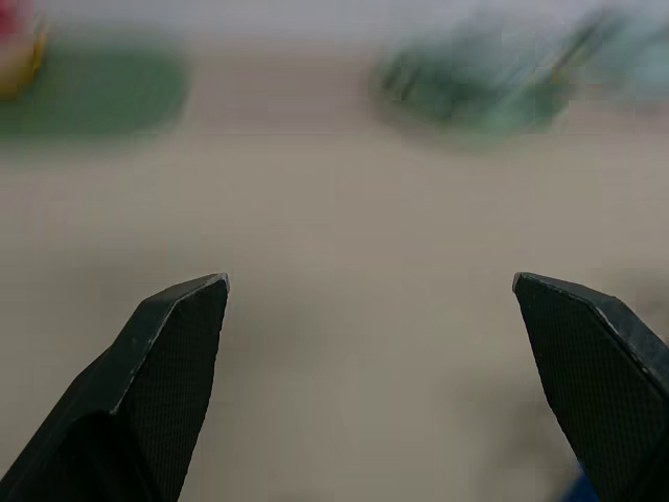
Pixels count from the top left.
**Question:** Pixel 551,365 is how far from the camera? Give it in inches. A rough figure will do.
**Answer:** 3 in

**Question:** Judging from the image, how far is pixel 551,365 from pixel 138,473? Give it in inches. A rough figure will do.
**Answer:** 3 in

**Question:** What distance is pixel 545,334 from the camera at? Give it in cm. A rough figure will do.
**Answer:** 9 cm

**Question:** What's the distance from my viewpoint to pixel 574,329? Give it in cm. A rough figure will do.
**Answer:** 8 cm

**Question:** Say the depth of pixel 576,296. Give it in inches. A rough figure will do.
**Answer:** 3 in

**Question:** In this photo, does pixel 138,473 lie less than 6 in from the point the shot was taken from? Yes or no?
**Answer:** yes

